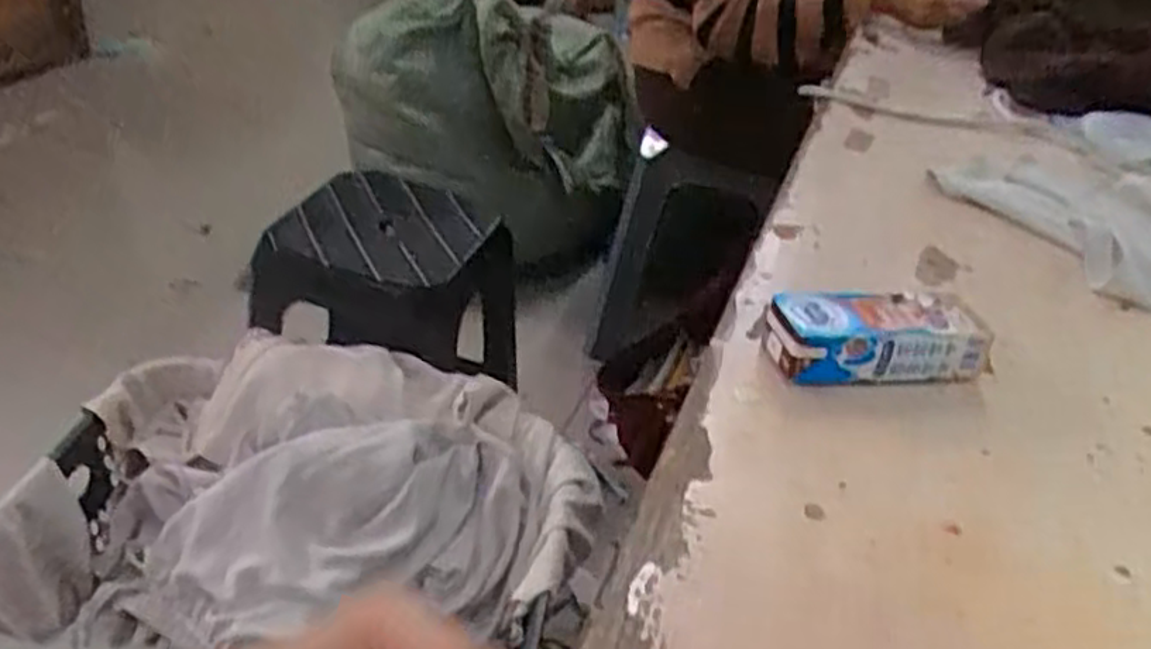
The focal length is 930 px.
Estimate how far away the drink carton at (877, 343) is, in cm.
61.1
